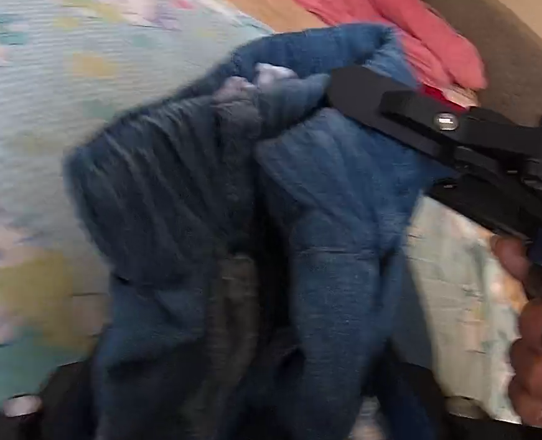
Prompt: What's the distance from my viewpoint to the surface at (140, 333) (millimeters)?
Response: approximately 98 mm

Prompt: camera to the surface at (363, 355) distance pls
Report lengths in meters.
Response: approximately 0.102 m

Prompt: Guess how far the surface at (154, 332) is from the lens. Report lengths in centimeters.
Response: approximately 9.9 cm

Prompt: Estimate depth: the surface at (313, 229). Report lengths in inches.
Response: approximately 4.1 in

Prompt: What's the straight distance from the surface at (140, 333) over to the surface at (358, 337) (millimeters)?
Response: approximately 61 mm

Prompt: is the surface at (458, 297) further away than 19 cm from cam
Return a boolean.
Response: true

